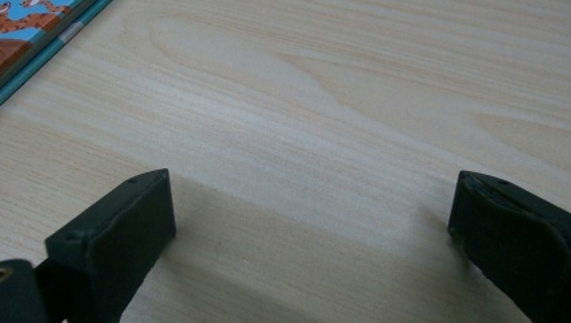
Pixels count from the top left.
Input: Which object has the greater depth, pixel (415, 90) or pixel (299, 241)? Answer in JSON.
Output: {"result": "pixel (415, 90)"}
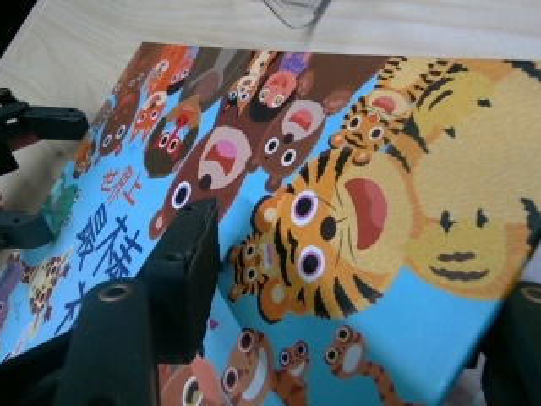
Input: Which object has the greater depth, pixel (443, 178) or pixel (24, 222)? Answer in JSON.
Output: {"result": "pixel (24, 222)"}
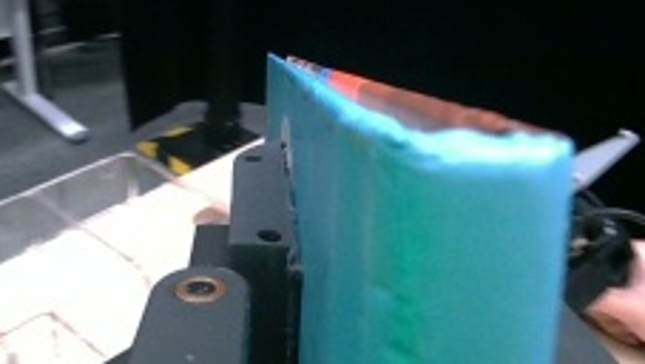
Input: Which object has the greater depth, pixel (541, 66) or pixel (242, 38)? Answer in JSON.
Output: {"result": "pixel (242, 38)"}
